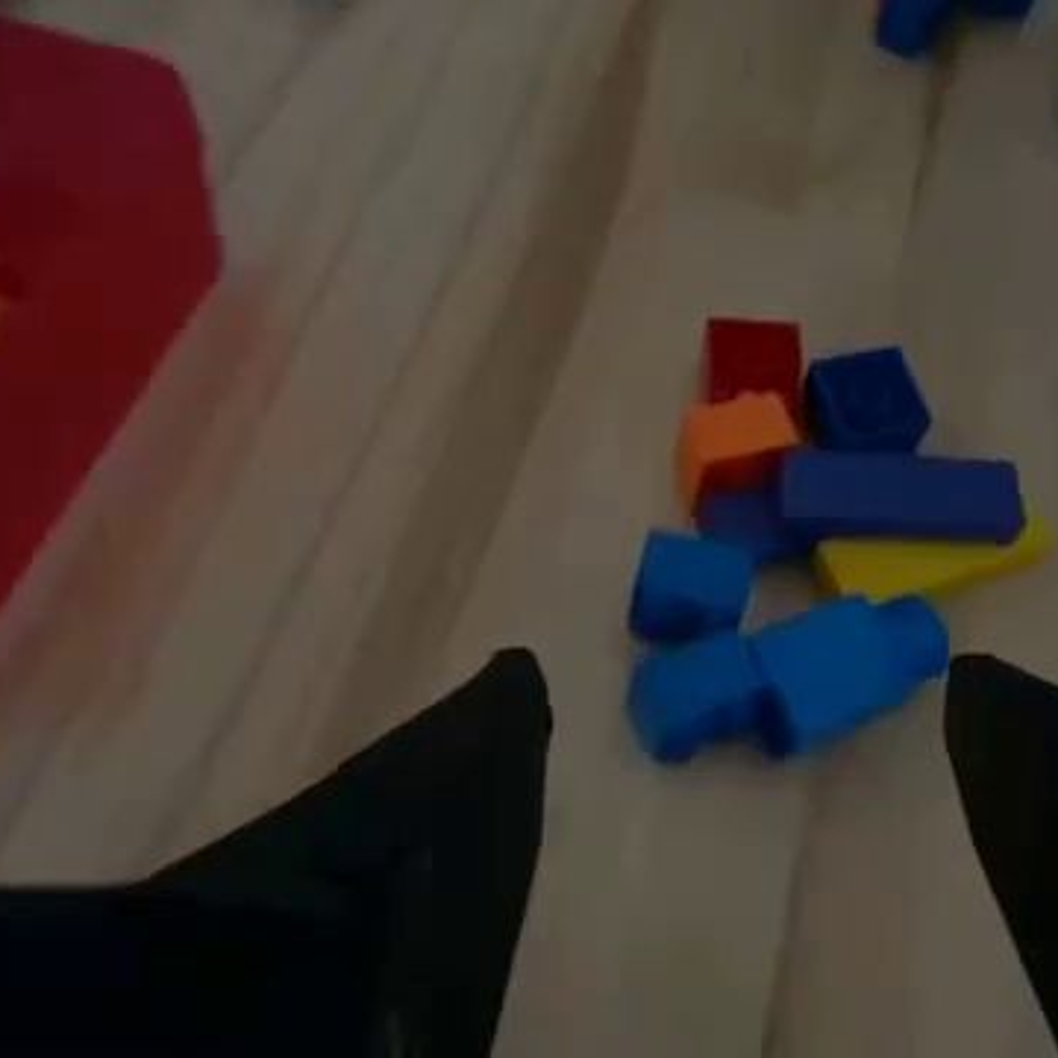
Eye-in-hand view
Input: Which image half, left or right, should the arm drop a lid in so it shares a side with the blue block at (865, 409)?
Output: Right.
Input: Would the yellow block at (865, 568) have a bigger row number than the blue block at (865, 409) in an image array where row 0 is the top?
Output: Yes.
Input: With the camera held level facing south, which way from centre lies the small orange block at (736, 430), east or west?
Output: West.
